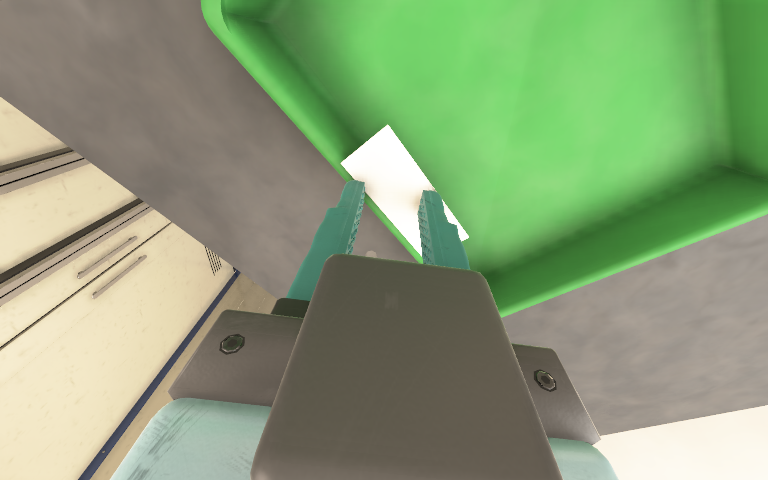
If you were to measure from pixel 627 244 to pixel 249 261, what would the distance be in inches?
12.81

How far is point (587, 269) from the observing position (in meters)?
0.203

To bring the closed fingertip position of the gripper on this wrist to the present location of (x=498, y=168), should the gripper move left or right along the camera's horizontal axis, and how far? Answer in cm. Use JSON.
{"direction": "right", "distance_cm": 8.0}

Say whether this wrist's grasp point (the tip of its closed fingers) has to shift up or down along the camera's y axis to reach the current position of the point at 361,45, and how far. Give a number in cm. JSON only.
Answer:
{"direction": "up", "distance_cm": 9.1}

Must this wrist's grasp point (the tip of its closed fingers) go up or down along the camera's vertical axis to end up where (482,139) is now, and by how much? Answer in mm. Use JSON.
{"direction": "up", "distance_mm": 45}

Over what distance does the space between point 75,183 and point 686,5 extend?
802mm

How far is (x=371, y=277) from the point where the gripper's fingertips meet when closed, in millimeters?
125

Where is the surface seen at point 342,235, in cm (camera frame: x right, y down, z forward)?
(-1.7, -0.2, 11.2)

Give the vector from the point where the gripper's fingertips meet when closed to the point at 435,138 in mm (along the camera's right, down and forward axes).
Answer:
(31, -46, 23)

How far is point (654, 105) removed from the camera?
0.171m

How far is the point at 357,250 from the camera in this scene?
259 millimetres

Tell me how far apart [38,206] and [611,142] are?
0.767 m

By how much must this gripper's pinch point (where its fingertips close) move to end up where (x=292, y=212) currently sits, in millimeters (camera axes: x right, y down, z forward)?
(-86, 2, 72)

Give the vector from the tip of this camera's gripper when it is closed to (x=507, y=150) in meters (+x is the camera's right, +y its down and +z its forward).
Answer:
(0.083, -0.038, 0.026)

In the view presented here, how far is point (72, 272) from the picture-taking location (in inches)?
19.86

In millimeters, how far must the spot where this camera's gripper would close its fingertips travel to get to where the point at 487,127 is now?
85

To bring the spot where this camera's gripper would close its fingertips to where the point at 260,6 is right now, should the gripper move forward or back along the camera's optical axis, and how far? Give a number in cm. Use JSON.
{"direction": "back", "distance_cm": 2.2}

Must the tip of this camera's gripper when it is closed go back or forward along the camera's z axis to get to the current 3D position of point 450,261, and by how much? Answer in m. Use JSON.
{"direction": "back", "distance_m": 0.061}

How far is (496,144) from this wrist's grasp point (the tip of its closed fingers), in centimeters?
8.8

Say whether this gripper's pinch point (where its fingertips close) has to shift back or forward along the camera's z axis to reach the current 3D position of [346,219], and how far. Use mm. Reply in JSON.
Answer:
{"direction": "back", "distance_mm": 45}
